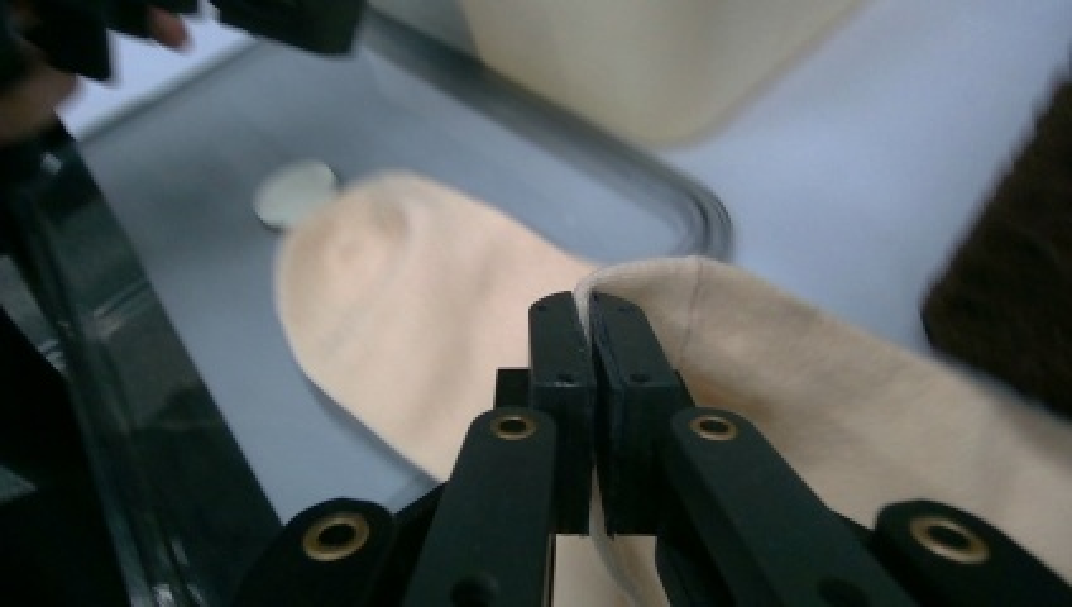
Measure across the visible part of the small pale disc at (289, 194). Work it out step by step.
True size: about 3.5 cm
Edges: (258, 217), (328, 167)
Size in the image = sqrt((328 - 258)^2 + (217 - 167)^2) = 86 px
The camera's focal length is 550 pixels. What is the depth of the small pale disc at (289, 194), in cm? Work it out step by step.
Distance from the camera = focal length * true size / size in the image = 550 * 3.5 / 86 = 22.4 cm
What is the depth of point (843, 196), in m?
0.180
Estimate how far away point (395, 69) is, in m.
0.277
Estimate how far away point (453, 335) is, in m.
0.164
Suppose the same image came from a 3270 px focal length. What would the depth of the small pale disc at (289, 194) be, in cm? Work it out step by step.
Distance from the camera = focal length * true size / size in the image = 3270 * 3.5 / 86 = 133.1 cm
